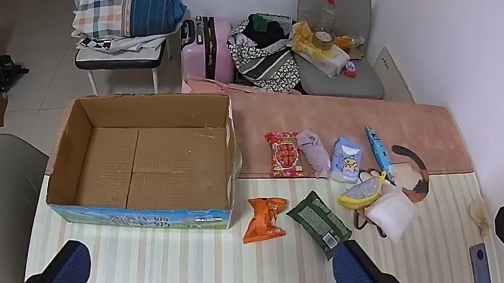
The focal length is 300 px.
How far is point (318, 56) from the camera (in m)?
1.15
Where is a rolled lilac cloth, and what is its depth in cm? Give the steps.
Position in the image: (316, 153)
Edge pixels: (301, 131), (329, 176)
Size in pixels = √((329 − 301)² + (176 − 131)²) = 53 px
Real size ≈ 12.9 cm
Depth = focal length × real size ÷ size in pixels = 300 × 12.9 ÷ 53 = 73.0 cm
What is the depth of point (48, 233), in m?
0.57
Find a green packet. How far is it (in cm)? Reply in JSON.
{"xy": [321, 223], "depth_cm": 59.2}
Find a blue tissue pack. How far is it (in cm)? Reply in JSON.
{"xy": [347, 161], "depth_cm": 63.4}
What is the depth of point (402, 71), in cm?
107.4
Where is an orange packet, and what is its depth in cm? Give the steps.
Position in the image: (263, 218)
Edge pixels: (264, 240), (266, 197)
Size in pixels = √((266 − 264)² + (240 − 197)²) = 43 px
Real size ≈ 9.2 cm
Depth = focal length × real size ÷ size in pixels = 300 × 9.2 ÷ 43 = 64.2 cm
